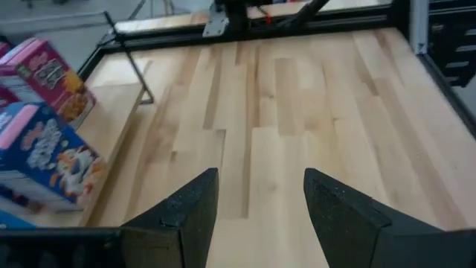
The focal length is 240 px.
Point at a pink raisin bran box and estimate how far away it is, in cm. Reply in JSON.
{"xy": [39, 77], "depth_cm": 33.4}
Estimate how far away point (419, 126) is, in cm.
36.2
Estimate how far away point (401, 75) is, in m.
0.435
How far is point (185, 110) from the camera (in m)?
0.456
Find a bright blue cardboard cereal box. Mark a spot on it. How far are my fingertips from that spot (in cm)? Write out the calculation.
Where the fingertips would meet: at (262, 178), depth ~ 11.0 cm
Bright blue cardboard cereal box: at (52, 167), depth ~ 25.3 cm
Forward = object depth - fingertip depth = 25.3 - 11.0 = 14.3 cm
Right of the fingertips ~ -21.0 cm
Down from the fingertips ~ 1.4 cm
Straight-line distance = sqrt(forward**2 + right**2 + down**2) = sqrt(14.3**2 + (-21.0)**2 + 1.4**2) = 25.4 cm
